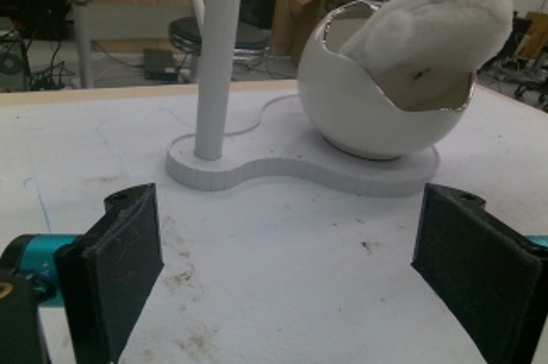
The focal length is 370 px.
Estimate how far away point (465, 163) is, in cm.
36.2
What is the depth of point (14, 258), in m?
0.07
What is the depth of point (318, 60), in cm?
26.5
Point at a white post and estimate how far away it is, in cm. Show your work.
Position in the image: (209, 99)
Edges: (199, 77), (229, 81)
Size in the image = √((229 - 199)² + (81 - 77)²) = 30 px
Physical size ≈ 1.9 cm
Distance = focal length · physical size / size in the image = 370 · 1.9 / 30 = 23.4 cm
